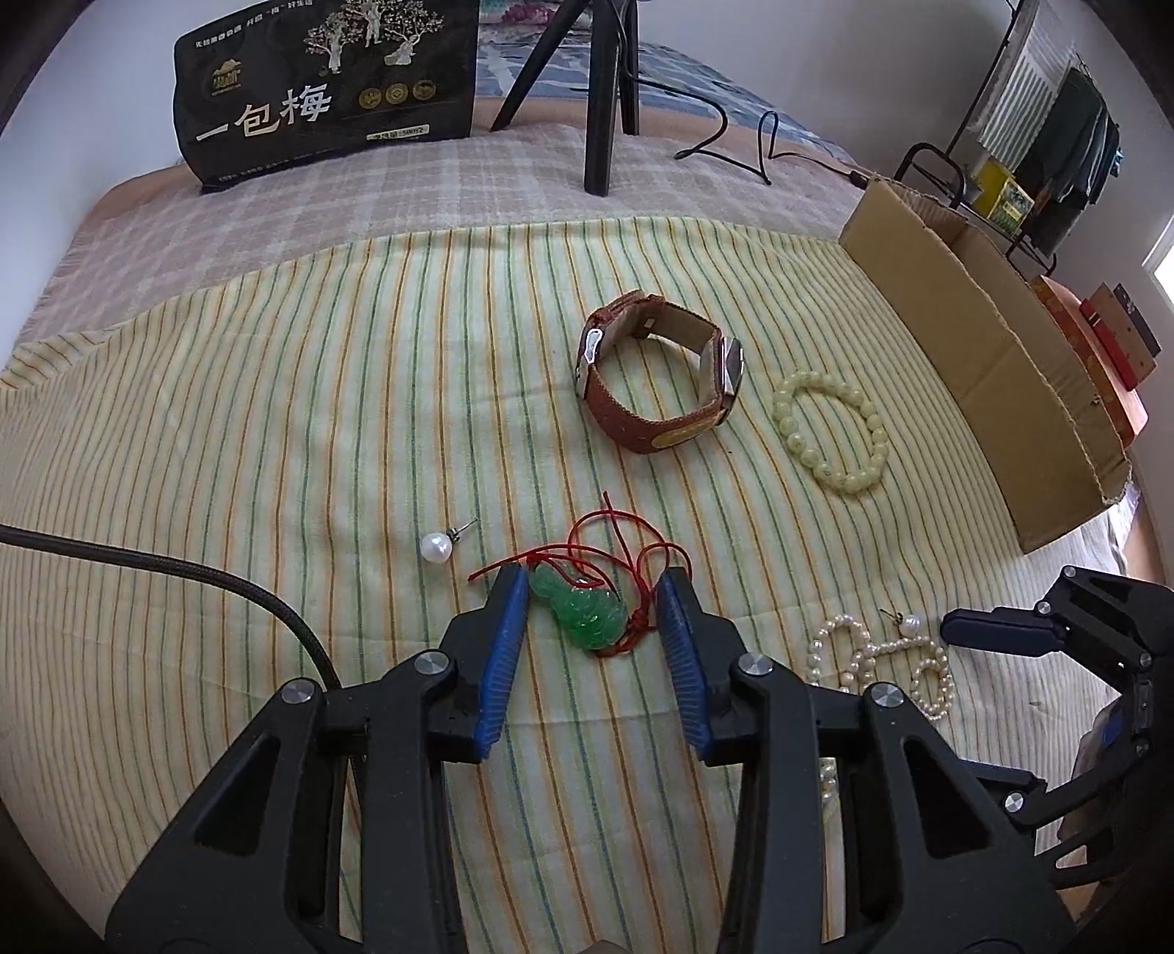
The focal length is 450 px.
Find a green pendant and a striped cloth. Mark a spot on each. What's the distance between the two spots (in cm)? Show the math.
Green pendant: at (579, 613), depth ~ 11.7 cm
Striped cloth: at (293, 410), depth ~ 13.1 cm
Difference across the image ~ 11.6 cm
Depth difference = 13.1 - 11.7 = 1.4 cm
Distance = sqrt(difference across the image**2 + depth difference**2) = sqrt(11.6**2 + 1.4**2) = 11.7 cm
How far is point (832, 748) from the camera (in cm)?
6.2
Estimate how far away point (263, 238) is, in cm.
17.7
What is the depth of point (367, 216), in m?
0.19
